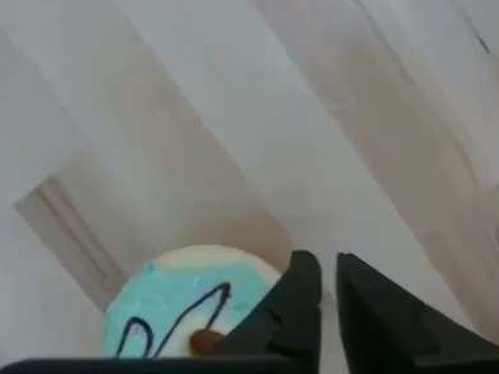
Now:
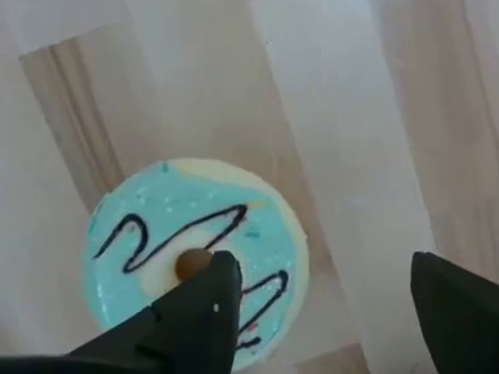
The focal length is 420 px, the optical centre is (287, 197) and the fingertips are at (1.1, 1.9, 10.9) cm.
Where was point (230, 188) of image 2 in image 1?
[210, 272]
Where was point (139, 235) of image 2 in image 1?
[145, 333]
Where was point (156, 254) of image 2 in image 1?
[164, 346]
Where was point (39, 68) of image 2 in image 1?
[32, 209]
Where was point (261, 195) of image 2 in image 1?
[240, 269]
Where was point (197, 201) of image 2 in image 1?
[185, 292]
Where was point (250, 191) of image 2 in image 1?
[230, 268]
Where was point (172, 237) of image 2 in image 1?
[173, 328]
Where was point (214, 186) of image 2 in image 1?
[196, 273]
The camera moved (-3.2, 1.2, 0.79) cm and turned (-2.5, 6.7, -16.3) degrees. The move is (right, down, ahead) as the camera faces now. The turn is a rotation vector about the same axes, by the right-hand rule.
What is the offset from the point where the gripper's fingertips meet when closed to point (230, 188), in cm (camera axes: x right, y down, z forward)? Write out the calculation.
Match in image 1: (210, 272)
Lens distortion: small
Without the rotation = (210, 272) rotated by (2.5, -6.7, 16.3) degrees = (143, 223)
Shift in x = 143 - 230 = -87 px
Pixels from centre = 143 - 287 = -144 px
Depth = (focal length * move right - pixels from centre * move ahead) / shift = (420 * (-3.2) - (-144) * 0.79) / (-87) = (-1344 - (-113.76)) / (-87) = -1230.24 / (-87) = 14.1 cm
Right of the camera = (x - centre x) * depth / focal length = (230 - 287) * 14.1 / 420 = -1.9 cm
Down from the camera = (y - centre y) * depth / focal length = (188 - 197) * 14.1 / 420 = -0.3 cm
From the fingertips = (right, down, depth) - fingertips = (-1.9, -0.3, 14.1) - (1.1, 1.9, 10.9) = (-3.0, -2.2, 3.2) cm
Would the fingertips close on that exact spot? no
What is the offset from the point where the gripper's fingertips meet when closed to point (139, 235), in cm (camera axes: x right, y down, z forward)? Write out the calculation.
Match in image 1: (145, 333)
Lens distortion: small
Without the rotation = (145, 333) rotated by (2.5, -6.7, 16.3) degrees = (58, 266)
Shift in x = 58 - 139 = -81 px
Pixels from centre = 58 - 287 = -229 px
Depth = (focal length * move right - pixels from centre * move ahead) / shift = (420 * (-3.2) - (-229) * 0.79) / (-81) = (-1344 - (-180.91)) / (-81) = -1163.09 / (-81) = 14.4 cm
Right of the camera = (x - centre x) * depth / focal length = (139 - 287) * 14.4 / 420 = -5.1 cm
Down from the camera = (y - centre y) * depth / focal length = (235 - 197) * 14.4 / 420 = 1.3 cm
From the fingertips = (right, down, depth) - fingertips = (-5.1, 1.3, 14.4) - (1.1, 1.9, 10.9) = (-6.2, -0.6, 3.5) cm
Would the fingertips close on that exact spot? no
